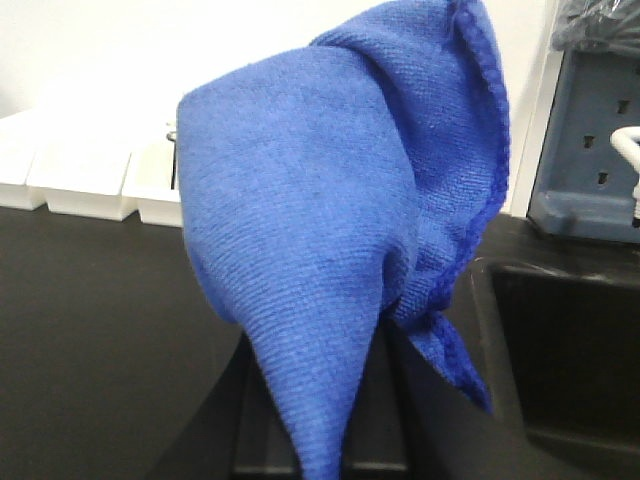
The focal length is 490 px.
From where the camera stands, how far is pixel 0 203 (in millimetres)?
800

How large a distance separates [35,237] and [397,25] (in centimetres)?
72.9

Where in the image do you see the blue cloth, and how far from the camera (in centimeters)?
(330, 230), 9.7 centimeters

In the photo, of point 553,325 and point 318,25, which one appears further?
point 318,25

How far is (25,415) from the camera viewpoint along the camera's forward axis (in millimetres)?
411

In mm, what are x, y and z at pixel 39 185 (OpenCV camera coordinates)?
(-423, -56, 752)

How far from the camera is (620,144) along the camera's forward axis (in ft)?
1.925

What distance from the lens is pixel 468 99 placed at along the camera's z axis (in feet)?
0.398

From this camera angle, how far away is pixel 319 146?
0.108 meters

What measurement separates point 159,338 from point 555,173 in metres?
0.635

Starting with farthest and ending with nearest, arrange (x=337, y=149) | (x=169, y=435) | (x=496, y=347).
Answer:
(x=496, y=347) → (x=169, y=435) → (x=337, y=149)

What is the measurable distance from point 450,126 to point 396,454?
0.255 feet

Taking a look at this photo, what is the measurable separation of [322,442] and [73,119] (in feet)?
3.255

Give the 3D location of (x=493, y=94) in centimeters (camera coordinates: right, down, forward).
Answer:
(4.2, -3.1, 12.2)

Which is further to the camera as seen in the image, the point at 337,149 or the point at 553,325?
the point at 553,325

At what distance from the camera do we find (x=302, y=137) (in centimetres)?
10.8

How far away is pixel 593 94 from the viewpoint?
0.732 metres

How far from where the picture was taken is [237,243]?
9.7 centimetres
